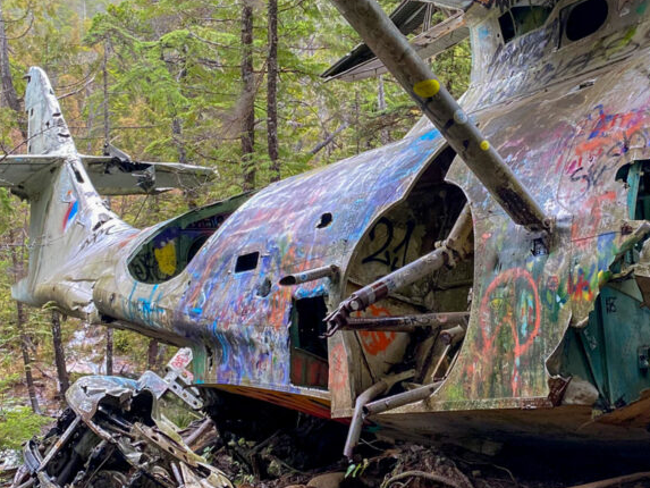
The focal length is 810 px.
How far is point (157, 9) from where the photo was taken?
59.8 ft

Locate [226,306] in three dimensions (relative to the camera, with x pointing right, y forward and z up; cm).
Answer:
(-97, 870, -62)

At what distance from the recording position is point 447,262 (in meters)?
6.19

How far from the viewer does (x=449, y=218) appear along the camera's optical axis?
309 inches

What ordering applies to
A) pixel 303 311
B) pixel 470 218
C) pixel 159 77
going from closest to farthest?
pixel 470 218 < pixel 303 311 < pixel 159 77

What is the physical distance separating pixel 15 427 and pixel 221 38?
26.3ft

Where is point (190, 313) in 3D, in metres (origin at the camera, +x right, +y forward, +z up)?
(-1.42, 9.31, -0.73)

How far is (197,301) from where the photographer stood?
30.4ft

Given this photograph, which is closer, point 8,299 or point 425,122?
point 425,122

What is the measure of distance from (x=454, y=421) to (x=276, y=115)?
10170 mm

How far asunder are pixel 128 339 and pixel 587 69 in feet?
67.9

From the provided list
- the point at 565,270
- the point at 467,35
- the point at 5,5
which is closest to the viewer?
the point at 565,270

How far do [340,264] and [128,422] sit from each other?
246cm

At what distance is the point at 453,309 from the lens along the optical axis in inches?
298

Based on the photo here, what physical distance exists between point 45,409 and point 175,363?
8313 mm

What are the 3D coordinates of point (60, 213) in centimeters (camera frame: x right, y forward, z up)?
(-434, 1446, 56)

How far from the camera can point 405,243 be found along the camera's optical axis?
762 centimetres

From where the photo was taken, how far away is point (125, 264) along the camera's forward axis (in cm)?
1141

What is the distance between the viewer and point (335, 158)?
20385 millimetres

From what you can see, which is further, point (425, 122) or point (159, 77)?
point (159, 77)

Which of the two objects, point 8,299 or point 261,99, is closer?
point 261,99

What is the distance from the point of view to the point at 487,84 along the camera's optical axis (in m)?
7.83

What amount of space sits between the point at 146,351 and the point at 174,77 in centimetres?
899
